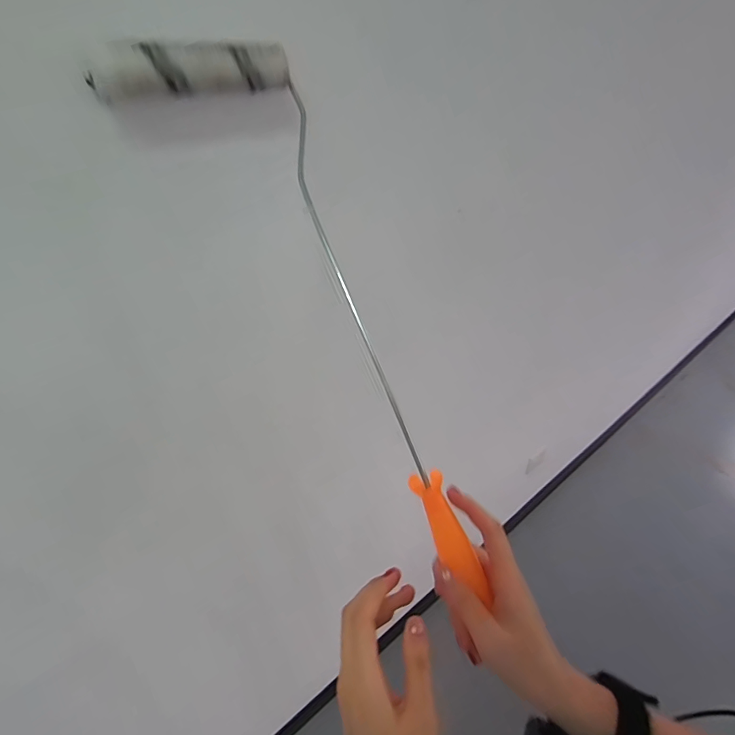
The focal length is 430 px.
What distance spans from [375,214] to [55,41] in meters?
0.962

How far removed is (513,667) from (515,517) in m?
1.226

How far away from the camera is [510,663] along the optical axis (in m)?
0.302

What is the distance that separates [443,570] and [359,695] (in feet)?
0.321

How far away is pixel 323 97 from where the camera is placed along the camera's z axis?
112.3 centimetres

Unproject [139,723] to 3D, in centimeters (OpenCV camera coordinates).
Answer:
(-42.9, 67.1, 80.7)

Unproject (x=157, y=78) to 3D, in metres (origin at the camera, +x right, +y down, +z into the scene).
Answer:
(-0.156, -0.215, 0.319)

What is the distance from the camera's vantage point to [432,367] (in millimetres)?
1458

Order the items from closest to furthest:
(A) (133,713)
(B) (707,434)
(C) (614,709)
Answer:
(C) (614,709), (A) (133,713), (B) (707,434)

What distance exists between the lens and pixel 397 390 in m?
1.349

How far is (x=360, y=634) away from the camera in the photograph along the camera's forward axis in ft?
0.976

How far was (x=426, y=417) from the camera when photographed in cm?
138.9

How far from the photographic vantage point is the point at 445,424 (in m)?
1.419

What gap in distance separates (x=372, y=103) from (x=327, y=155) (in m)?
0.222

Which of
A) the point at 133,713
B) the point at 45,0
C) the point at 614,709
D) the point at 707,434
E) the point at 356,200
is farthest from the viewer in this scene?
the point at 707,434

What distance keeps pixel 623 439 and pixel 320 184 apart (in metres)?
1.668

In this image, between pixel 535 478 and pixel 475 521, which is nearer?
pixel 475 521

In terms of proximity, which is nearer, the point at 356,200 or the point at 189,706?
the point at 189,706

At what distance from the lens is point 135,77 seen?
1.014 ft

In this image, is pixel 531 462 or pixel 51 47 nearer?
pixel 51 47

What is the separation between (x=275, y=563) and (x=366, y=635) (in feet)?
1.674

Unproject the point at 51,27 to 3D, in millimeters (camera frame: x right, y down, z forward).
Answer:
(-353, -379, 478)

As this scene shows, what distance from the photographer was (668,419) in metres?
1.905
